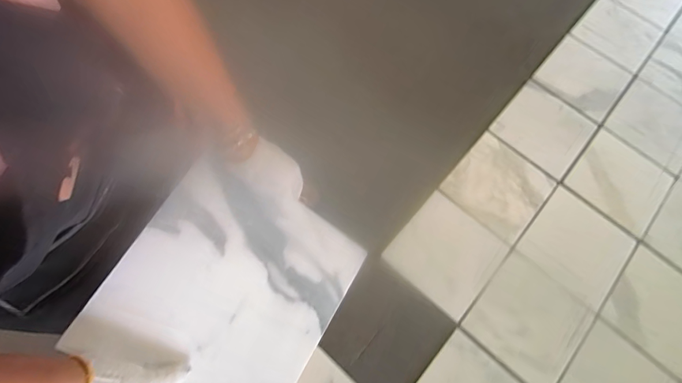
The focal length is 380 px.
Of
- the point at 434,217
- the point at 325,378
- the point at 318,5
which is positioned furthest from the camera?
the point at 318,5

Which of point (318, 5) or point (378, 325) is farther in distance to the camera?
point (318, 5)

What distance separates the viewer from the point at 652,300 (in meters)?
1.28

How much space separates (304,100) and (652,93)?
1608 mm

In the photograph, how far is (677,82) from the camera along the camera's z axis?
1537mm

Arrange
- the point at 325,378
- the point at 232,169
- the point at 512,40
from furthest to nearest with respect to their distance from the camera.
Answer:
the point at 512,40 → the point at 325,378 → the point at 232,169

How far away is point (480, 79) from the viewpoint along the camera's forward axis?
1.86m

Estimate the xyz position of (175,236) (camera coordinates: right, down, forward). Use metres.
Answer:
(-0.217, 0.059, 0.500)

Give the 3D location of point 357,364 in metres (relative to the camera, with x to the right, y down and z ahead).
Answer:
(0.051, 0.531, 1.173)

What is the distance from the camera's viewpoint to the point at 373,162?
200.4 cm

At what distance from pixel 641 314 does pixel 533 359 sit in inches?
19.09

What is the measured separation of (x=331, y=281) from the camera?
24.57 inches

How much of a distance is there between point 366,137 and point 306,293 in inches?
62.86

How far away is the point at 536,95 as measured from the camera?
1522mm

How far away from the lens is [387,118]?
212.7 cm

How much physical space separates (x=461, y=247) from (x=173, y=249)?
40.07 inches

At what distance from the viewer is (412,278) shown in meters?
1.24

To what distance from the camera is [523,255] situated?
1262 mm

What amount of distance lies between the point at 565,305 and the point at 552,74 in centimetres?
92.2

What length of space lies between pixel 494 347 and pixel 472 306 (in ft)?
0.43

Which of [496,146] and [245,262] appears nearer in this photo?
[245,262]

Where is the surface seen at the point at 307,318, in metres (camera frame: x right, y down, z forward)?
(-0.053, 0.202, 0.604)

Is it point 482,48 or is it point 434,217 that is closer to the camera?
point 434,217
